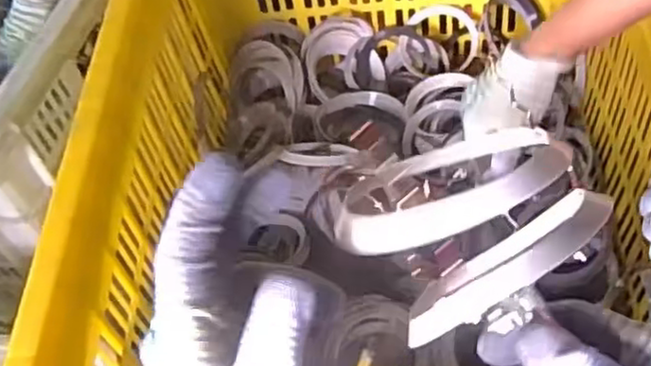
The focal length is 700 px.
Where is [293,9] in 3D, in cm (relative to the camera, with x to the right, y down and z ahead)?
(-4.0, -25.1, 107.3)

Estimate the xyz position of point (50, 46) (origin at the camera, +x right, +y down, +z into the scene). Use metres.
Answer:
(-0.278, -0.136, 0.783)

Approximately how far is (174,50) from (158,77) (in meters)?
0.074

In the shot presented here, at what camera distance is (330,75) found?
1.121 metres

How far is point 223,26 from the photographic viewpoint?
1.043 metres

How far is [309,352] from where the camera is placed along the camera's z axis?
0.750m

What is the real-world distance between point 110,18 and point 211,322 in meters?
0.586

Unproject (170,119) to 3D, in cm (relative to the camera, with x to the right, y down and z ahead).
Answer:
(-18.1, -7.3, 88.5)

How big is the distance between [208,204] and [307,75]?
78.3 centimetres

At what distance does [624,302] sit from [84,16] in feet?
2.284

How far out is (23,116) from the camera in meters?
0.755

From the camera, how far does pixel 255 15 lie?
1.066 metres

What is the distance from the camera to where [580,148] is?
0.913 m

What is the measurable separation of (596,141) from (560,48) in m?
0.357

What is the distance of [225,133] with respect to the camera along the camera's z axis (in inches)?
41.37

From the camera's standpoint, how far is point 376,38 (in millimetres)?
1093

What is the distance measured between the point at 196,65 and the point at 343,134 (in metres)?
0.216

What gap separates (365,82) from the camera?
3.666 feet
